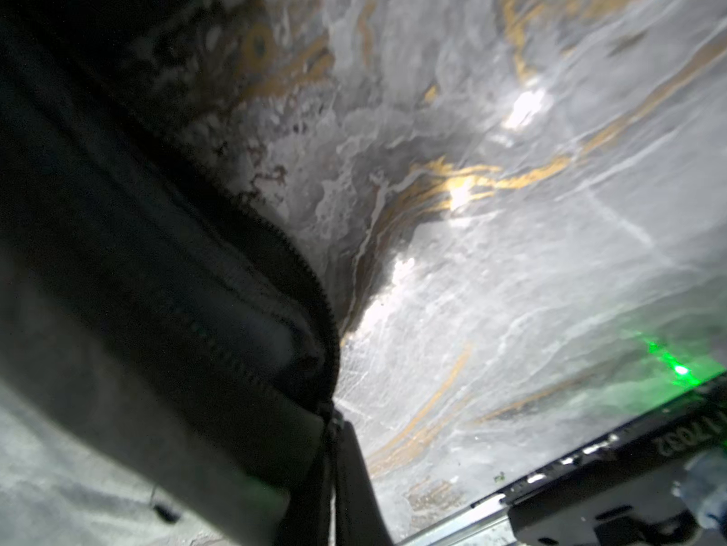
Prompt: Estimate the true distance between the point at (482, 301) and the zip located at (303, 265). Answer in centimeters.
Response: 5.7 centimetres

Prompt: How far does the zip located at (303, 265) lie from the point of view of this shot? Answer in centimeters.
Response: 9.2 centimetres

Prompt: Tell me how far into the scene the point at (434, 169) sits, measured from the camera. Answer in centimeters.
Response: 7.9 centimetres

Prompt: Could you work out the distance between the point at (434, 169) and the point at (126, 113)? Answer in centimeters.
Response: 7.7 centimetres

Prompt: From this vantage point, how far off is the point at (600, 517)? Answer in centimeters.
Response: 14.4 centimetres

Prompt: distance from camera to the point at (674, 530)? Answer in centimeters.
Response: 13.3 centimetres

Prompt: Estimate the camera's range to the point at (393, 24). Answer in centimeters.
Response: 6.4 centimetres

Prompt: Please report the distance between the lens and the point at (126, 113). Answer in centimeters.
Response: 7.0 centimetres

